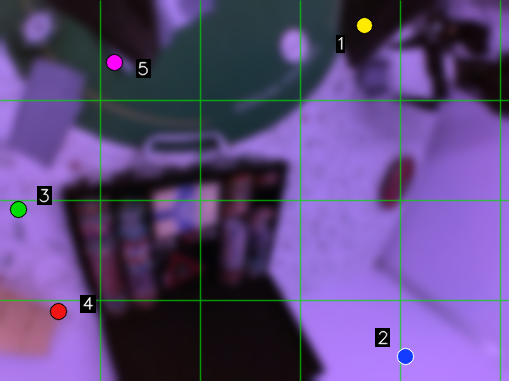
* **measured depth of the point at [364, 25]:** 3 inches
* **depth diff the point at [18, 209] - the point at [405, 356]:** -11 inches
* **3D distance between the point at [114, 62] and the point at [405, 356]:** 32 inches
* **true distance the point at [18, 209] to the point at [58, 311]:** 7 inches
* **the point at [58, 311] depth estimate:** 12 inches
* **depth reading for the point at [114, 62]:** 9 inches
